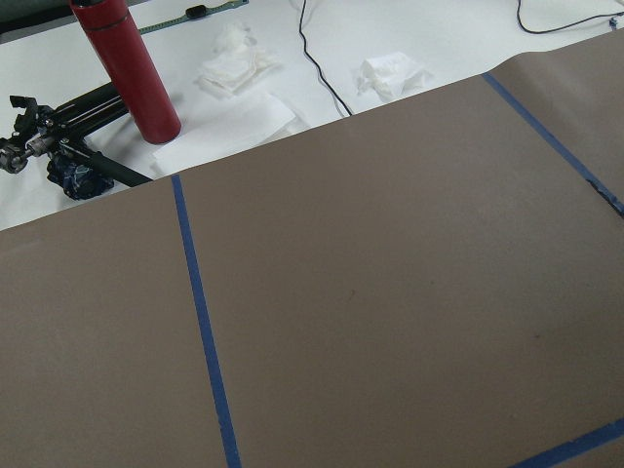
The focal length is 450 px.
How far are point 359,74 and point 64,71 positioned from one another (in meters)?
0.580

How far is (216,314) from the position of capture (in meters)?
0.417

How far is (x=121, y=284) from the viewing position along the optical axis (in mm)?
449

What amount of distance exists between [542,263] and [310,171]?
0.821 feet

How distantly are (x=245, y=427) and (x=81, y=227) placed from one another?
0.294 meters

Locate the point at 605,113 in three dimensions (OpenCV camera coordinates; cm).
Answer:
(32.5, -13.6, 49.9)

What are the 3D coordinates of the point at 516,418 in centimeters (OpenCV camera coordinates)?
(15.1, 13.5, 33.5)

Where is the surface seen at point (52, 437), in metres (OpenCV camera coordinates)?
(-0.214, 0.165, 0.370)

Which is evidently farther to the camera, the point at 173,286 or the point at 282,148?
the point at 282,148

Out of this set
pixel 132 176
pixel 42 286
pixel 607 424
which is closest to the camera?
pixel 607 424

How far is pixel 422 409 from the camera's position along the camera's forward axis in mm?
347

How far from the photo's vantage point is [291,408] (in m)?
0.360

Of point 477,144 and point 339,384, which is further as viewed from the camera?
point 477,144

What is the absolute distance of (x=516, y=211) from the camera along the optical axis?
44.1 centimetres

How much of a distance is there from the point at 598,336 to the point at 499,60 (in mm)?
539

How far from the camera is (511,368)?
0.357 m

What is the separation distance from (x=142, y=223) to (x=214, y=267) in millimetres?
107

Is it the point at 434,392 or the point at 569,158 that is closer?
the point at 434,392

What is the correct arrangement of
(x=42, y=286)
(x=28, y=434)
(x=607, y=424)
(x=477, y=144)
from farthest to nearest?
(x=477, y=144) → (x=42, y=286) → (x=28, y=434) → (x=607, y=424)

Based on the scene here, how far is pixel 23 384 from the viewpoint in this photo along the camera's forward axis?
15.74 inches

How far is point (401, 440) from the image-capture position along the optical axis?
33.7 centimetres

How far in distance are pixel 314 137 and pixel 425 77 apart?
0.311 meters

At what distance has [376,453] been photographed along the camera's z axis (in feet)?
1.095
